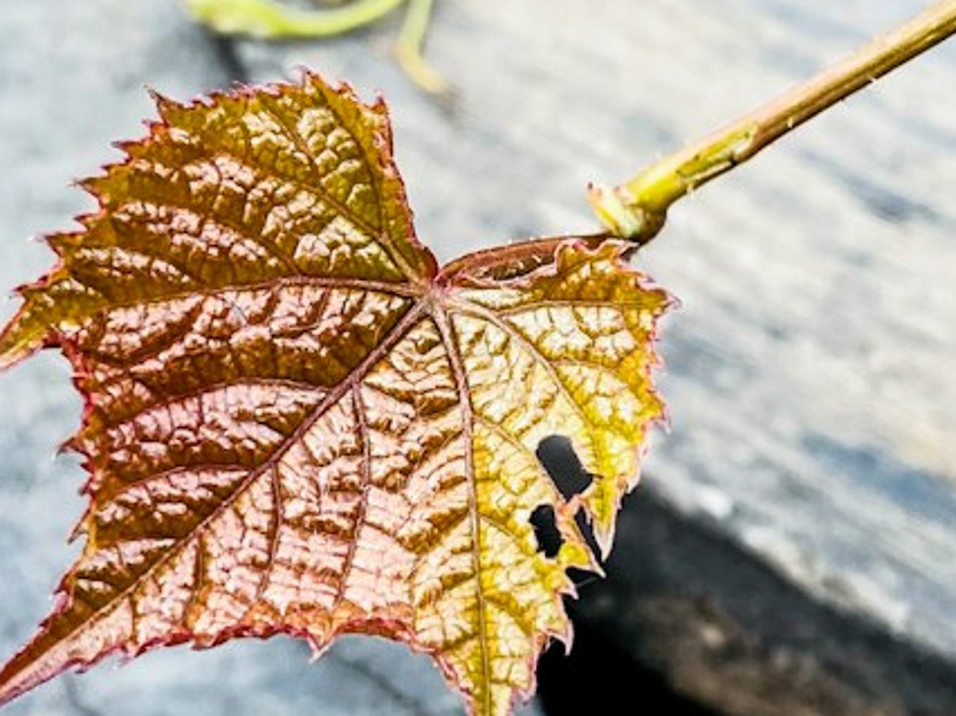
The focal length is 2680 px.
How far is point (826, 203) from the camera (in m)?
0.344
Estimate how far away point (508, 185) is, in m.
0.339
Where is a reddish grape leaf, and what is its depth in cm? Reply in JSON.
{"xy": [331, 407], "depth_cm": 23.6}
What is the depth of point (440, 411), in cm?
23.7
